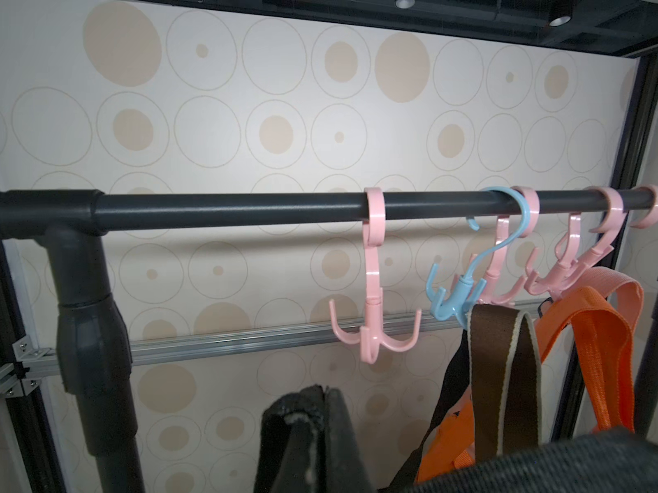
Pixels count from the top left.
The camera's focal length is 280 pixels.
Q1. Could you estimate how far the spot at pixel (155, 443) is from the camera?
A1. 55.1 centimeters

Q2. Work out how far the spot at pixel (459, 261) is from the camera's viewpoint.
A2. 61.1 centimeters

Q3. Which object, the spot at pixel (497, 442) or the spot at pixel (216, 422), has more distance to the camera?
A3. the spot at pixel (216, 422)

